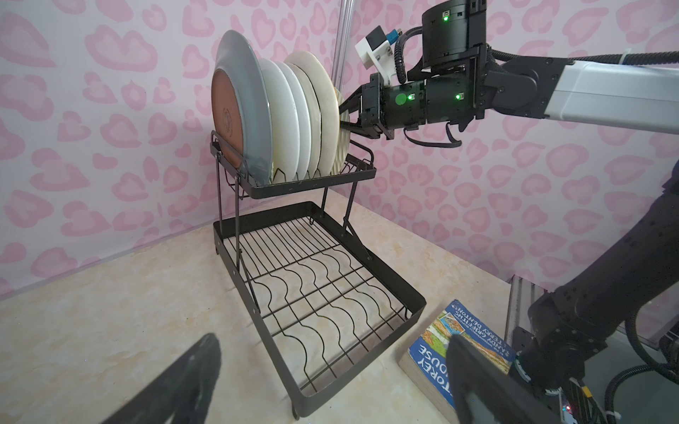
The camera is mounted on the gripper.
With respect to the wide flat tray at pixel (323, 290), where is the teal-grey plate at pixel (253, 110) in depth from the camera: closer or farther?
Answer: Closer
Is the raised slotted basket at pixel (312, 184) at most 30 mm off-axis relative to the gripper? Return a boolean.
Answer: False
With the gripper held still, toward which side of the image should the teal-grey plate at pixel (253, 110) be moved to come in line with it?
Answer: Right
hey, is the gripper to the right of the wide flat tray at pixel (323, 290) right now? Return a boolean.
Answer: True
